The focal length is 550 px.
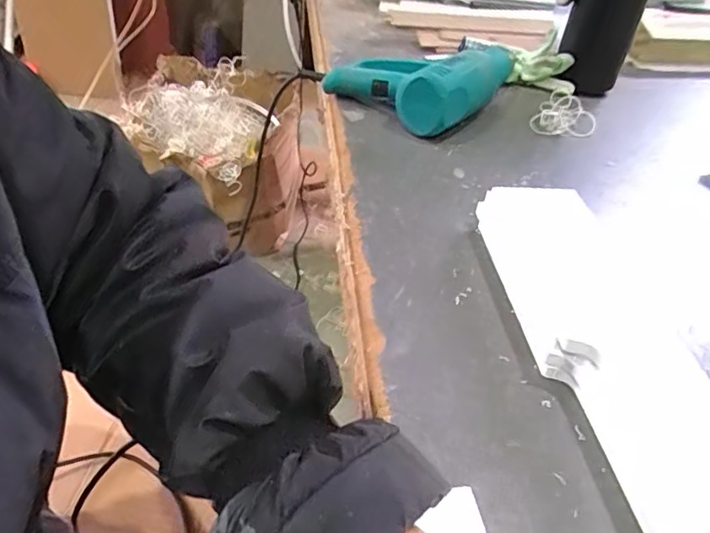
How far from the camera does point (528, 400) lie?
1.296 ft

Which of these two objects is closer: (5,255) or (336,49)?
(5,255)

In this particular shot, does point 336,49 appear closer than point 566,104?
No

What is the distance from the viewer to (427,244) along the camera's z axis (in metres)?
0.533

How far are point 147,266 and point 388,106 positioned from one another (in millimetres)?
492

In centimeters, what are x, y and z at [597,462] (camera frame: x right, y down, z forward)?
(15.9, 12.8, 35.9)

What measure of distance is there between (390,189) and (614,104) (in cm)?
63.6

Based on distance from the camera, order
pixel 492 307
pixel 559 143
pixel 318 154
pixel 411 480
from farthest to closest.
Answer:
1. pixel 318 154
2. pixel 559 143
3. pixel 492 307
4. pixel 411 480

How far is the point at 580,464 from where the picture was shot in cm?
35.9

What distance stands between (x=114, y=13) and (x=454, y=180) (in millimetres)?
1874

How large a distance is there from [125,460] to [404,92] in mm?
533

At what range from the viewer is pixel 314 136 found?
1.795 meters

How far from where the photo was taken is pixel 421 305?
45.8cm

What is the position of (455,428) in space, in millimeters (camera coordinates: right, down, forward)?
(68, 110, 372)

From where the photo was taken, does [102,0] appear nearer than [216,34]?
Yes

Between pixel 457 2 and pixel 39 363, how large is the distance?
117.7 centimetres

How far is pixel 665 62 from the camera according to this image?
102.8 cm

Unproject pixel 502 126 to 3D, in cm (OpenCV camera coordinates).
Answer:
(20.0, -19.0, 74.7)

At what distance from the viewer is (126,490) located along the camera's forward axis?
0.534 meters

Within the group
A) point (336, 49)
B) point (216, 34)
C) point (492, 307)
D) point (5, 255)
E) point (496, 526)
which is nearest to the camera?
point (5, 255)

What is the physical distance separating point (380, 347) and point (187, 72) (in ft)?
4.802

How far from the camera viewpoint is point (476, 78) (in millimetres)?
794

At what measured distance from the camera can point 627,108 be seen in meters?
1.016
